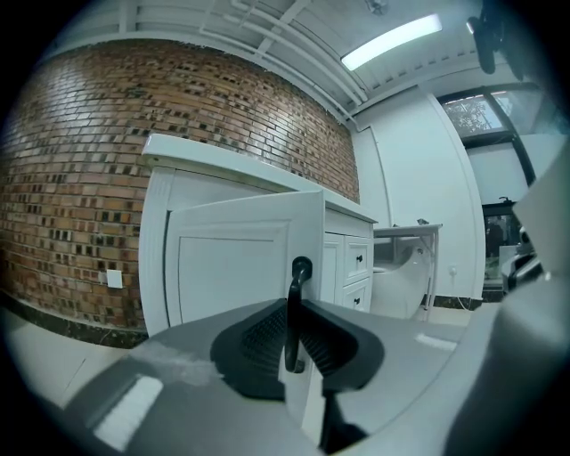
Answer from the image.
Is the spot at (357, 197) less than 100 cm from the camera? nope
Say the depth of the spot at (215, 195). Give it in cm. roughly 27.5 cm
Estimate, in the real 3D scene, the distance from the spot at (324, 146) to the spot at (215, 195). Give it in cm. roughly 140.5 cm
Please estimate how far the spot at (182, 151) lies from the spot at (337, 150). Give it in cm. roughly 165.9 cm
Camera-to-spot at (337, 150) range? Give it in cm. roughly 141.0 cm
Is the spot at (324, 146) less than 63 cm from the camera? nope
